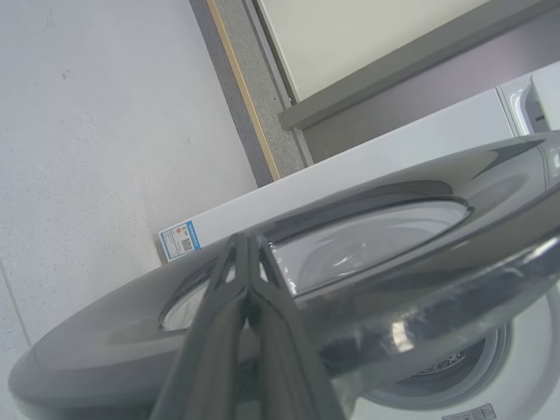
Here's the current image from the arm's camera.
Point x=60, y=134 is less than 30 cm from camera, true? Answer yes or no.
no
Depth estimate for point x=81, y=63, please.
Looks like 71.1 cm.
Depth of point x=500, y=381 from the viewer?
I'd say 45.8 cm.
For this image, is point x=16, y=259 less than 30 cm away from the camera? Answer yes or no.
no
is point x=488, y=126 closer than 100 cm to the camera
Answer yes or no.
yes
